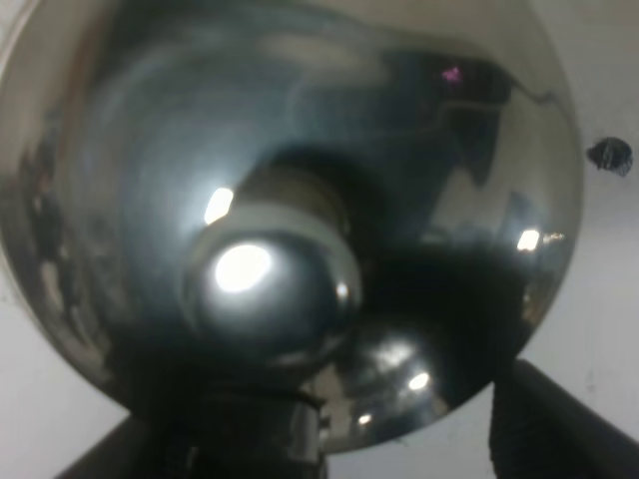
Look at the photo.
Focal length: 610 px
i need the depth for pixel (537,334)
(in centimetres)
approximately 18.1 centimetres
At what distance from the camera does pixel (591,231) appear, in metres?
approximately 0.172 metres
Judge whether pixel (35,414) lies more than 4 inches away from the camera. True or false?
true
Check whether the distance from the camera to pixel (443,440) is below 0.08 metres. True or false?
false
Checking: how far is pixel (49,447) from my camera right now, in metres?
approximately 0.187 metres
